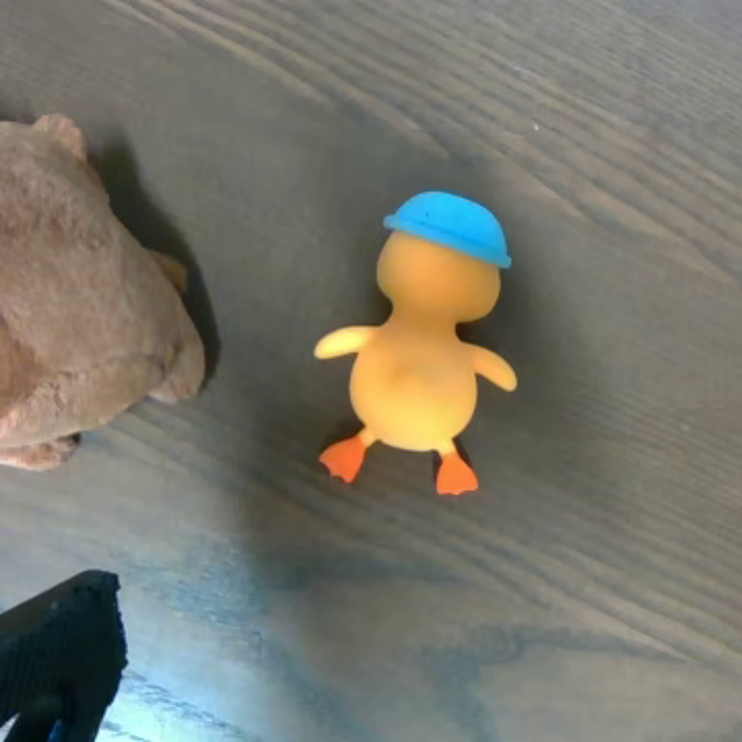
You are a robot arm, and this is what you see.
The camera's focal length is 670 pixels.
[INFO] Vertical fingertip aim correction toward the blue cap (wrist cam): Up.
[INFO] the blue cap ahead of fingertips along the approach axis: 0.19m.
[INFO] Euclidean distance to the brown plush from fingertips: 0.15m.
